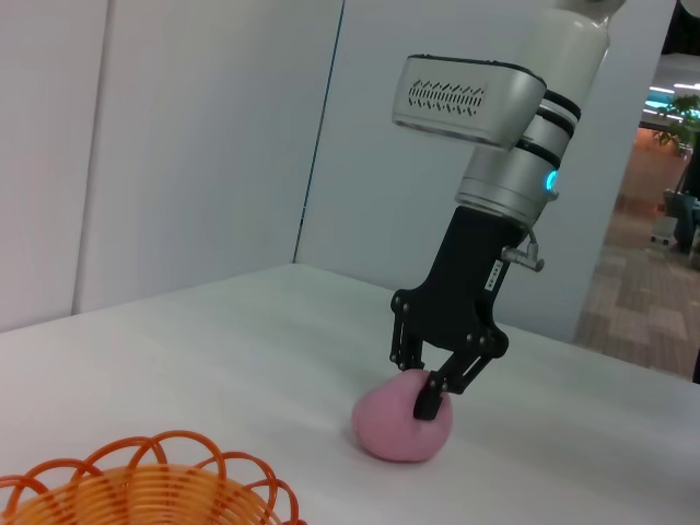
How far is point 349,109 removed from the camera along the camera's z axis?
33.64 inches

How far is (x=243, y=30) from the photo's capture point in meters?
0.669

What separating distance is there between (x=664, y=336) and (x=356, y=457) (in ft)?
11.108

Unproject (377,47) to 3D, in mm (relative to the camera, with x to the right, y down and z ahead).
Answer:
(44, -271, 830)

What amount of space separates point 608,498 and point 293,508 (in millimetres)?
246

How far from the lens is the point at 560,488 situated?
1.459ft

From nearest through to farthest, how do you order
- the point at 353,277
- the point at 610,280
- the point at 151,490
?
the point at 151,490
the point at 353,277
the point at 610,280

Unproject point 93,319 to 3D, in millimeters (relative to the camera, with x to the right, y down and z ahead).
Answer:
(-212, 46, 570)

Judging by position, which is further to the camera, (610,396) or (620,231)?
(620,231)

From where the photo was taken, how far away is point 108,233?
582 mm

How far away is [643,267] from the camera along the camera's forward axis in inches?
196.19

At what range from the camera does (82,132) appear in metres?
0.526

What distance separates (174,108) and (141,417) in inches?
11.92

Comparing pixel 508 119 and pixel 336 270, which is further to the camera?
pixel 336 270

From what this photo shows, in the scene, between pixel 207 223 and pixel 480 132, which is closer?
pixel 480 132

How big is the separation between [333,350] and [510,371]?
17.8 centimetres

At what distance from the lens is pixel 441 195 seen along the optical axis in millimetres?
837

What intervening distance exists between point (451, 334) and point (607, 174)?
18.03 inches

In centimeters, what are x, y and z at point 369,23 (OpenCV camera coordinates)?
(3.3, -30.0, 82.8)

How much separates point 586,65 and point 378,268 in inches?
19.89

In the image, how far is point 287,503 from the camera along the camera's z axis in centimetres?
36.9

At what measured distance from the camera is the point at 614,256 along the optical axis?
492.7cm

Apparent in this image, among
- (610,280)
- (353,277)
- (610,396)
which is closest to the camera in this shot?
(610,396)
